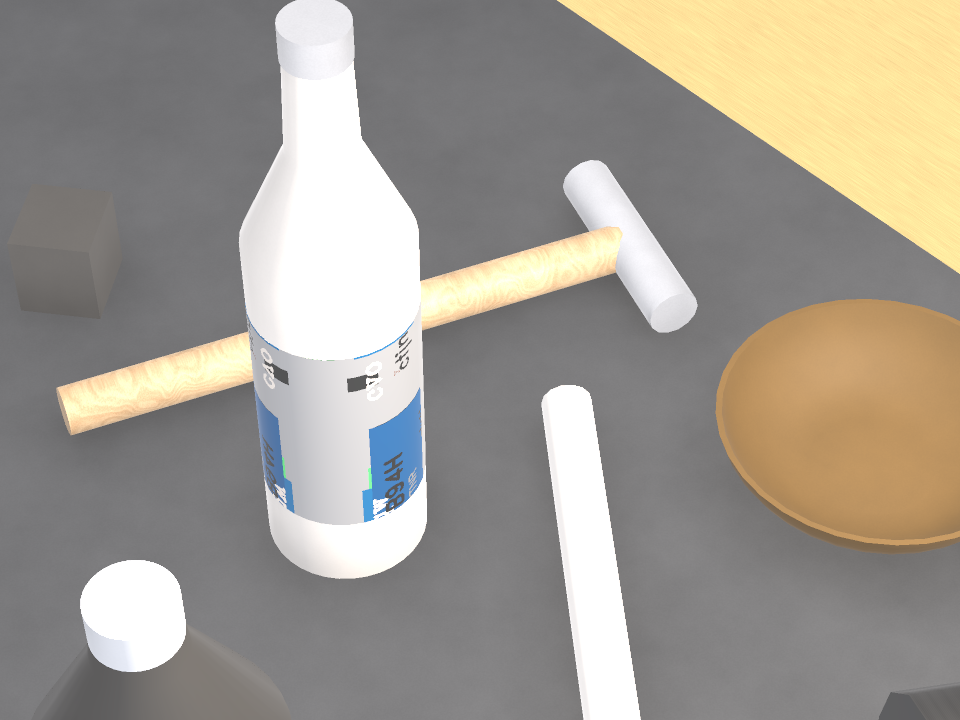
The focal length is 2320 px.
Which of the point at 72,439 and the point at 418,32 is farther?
the point at 418,32

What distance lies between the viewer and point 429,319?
3.882 feet

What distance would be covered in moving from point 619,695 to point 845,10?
5.058 ft

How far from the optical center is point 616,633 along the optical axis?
1.04 metres

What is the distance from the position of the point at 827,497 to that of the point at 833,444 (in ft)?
0.11

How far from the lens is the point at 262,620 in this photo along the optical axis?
3.516 ft

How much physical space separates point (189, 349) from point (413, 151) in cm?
20.6

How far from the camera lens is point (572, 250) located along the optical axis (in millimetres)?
1203

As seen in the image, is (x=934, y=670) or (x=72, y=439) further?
(x=72, y=439)

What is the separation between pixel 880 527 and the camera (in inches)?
43.42

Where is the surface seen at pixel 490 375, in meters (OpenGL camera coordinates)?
(0.005, -0.008, -1.177)

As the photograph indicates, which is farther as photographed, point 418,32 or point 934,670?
point 418,32

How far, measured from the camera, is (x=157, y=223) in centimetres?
125.4

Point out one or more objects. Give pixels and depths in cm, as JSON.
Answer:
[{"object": "hammer", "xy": [441, 304], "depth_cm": 118.3}]

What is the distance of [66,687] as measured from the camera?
0.72 meters

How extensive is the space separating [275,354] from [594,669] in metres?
0.20

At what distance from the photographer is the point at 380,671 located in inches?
41.41

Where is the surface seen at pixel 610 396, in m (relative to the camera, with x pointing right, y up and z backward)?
(0.066, -0.018, -1.167)
